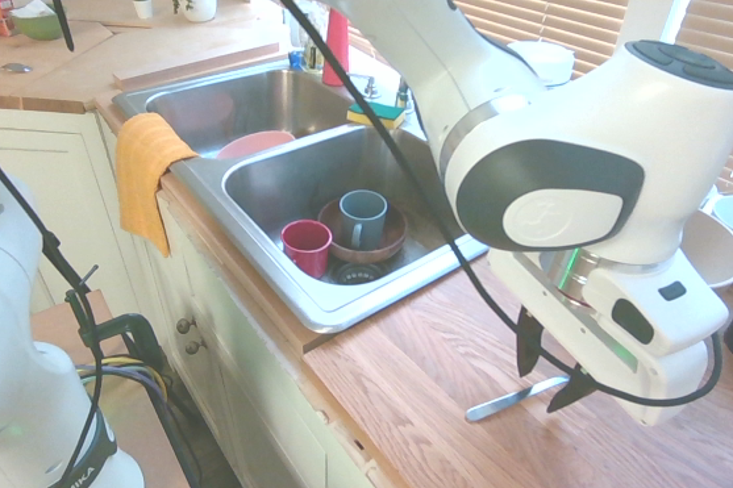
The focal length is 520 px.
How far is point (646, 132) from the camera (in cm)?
29.6
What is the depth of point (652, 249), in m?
0.346
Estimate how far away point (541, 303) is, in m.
0.460
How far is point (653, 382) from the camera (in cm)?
36.5
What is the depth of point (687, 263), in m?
0.373
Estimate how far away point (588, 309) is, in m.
0.413
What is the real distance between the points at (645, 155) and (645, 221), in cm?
5.1
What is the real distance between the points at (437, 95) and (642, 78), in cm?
13.4
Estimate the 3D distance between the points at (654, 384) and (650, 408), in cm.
2.5
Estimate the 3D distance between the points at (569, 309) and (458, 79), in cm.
21.2
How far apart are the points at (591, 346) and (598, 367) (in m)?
0.017
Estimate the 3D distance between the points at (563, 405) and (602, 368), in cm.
8.6
